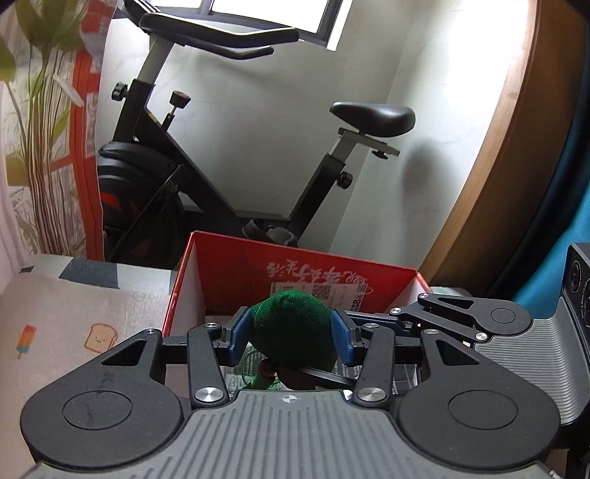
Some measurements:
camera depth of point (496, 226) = 57.7 centimetres
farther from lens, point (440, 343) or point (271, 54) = point (271, 54)
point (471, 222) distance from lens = 56.0 centimetres
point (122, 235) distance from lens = 73.2 centimetres
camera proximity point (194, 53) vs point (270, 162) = point (194, 53)
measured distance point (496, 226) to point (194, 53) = 107.5 centimetres
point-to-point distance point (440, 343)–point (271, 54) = 100.2 centimetres
